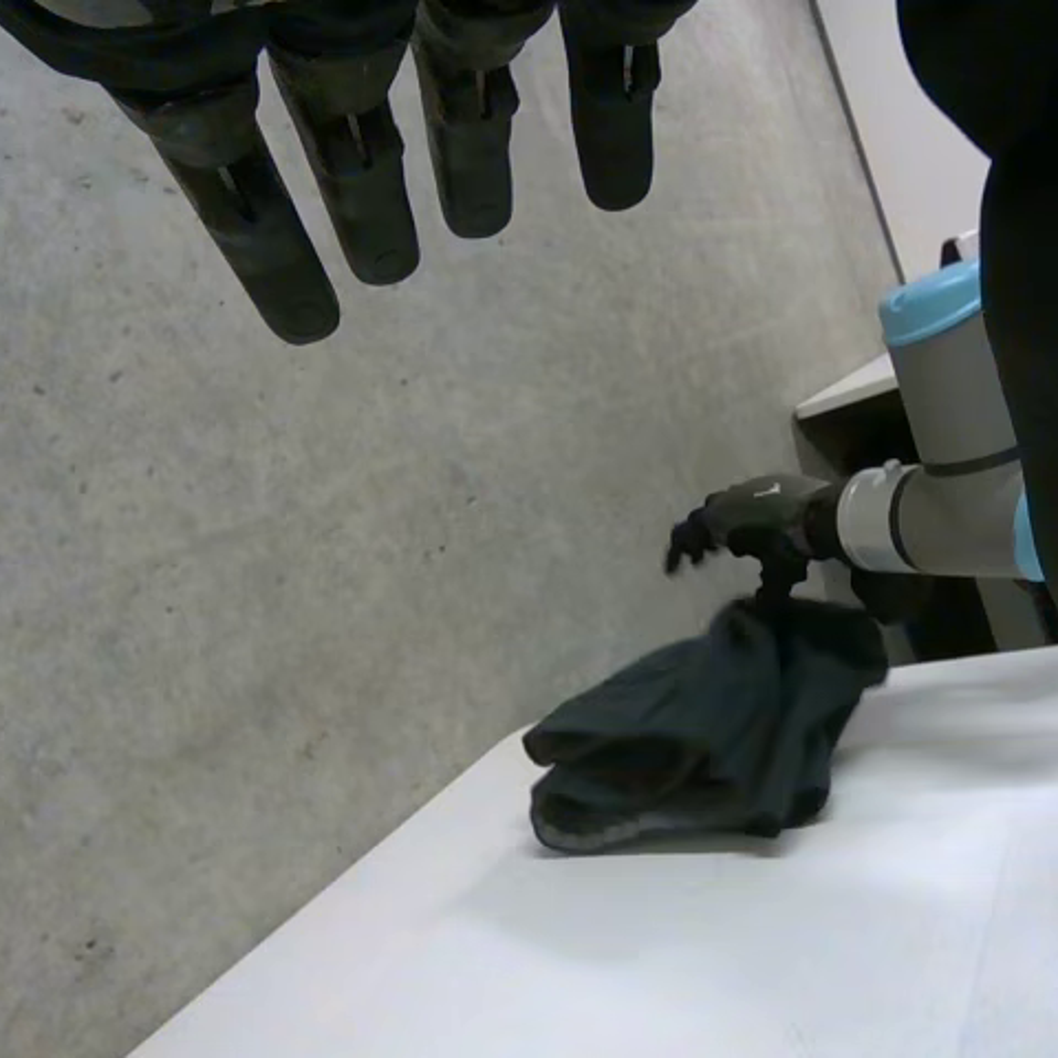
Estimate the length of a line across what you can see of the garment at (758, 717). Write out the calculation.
Real size ≈ 27.4 cm
Edge pixels: (549, 848), (880, 642)
Apparent size = sqrt((880 - 549)^2 + (848 - 642)^2) = 390 px
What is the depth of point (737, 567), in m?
1.407
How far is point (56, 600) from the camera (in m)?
0.603
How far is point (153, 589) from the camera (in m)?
0.658
